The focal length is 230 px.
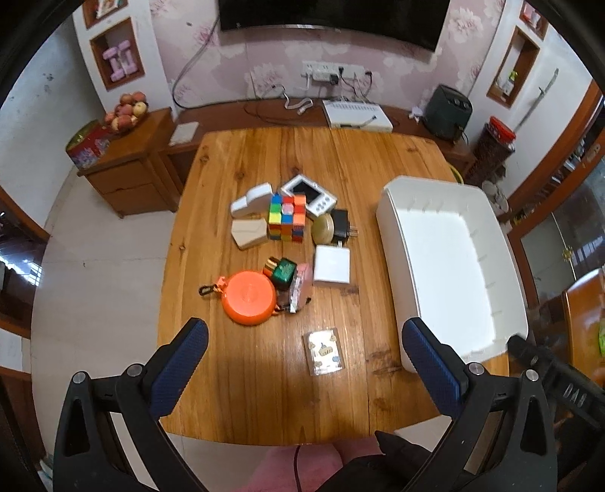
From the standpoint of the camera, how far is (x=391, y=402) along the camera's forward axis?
0.914ft

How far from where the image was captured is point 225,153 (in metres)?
0.479

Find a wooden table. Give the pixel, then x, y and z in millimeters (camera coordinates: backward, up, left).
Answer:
(264,378), at (-291, -177, 55)

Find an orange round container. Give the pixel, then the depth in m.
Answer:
(249,297), 0.299 m

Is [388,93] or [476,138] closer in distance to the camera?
[388,93]

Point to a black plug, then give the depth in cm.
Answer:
(342, 226), 37.5 cm

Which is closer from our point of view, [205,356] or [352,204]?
[205,356]

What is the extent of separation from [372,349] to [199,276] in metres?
0.295

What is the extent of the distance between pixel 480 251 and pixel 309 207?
362 mm

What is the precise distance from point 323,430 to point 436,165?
628 millimetres

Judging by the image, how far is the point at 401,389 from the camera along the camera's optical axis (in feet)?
0.943

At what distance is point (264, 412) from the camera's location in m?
0.268

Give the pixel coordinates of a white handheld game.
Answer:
(308, 194)

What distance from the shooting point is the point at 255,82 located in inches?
39.06

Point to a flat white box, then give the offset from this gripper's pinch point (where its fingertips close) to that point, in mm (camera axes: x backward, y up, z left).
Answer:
[332, 267], offset (-207, 15, -42)

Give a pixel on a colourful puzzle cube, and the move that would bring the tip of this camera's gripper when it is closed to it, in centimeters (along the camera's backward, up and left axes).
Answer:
[287, 217], offset (-21.2, 8.7, 2.4)

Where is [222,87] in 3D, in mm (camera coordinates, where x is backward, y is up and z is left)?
(-993, 915, 447)

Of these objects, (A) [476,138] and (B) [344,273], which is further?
(A) [476,138]

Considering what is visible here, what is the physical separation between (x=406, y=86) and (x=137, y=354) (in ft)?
6.698

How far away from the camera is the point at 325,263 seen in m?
0.340

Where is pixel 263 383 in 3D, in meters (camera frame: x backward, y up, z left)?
(-0.287, -0.184, 0.057)

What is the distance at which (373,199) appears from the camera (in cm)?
43.7

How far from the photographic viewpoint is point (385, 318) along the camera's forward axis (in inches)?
13.26
